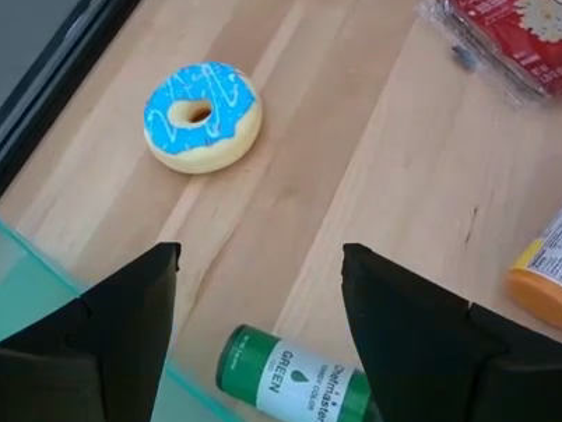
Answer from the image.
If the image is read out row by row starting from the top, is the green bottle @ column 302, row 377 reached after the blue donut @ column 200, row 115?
yes

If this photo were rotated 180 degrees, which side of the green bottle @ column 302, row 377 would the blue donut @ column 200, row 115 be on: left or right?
right

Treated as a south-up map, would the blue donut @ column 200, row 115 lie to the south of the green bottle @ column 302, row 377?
yes

